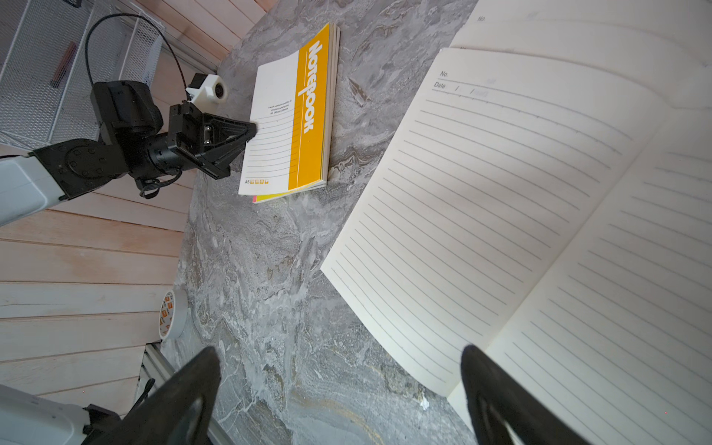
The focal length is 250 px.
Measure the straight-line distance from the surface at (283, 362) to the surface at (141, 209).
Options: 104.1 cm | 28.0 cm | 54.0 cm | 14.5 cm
54.0 cm
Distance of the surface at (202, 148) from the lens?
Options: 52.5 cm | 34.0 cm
34.0 cm
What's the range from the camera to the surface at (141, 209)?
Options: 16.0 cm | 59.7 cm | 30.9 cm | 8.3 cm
59.7 cm
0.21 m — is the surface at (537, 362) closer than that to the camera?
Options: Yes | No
Yes
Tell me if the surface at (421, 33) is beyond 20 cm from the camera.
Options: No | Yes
Yes
